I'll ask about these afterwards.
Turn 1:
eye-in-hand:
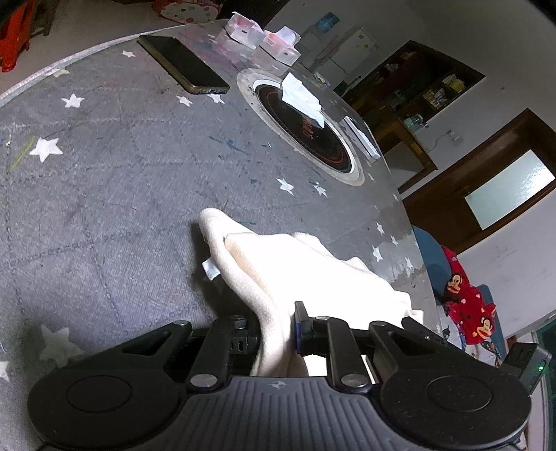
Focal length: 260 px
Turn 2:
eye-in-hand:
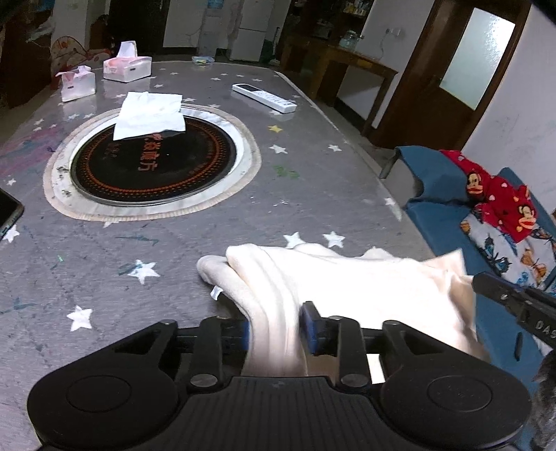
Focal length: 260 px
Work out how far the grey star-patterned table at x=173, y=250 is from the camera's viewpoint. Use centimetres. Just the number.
21
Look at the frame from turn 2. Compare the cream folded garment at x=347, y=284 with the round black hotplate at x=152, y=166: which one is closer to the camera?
cream folded garment
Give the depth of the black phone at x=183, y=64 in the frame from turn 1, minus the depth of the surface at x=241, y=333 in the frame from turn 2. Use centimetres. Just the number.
16
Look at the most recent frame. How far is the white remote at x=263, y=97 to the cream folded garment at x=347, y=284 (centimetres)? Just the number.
44
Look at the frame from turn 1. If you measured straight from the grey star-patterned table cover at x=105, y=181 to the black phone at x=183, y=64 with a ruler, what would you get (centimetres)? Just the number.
23
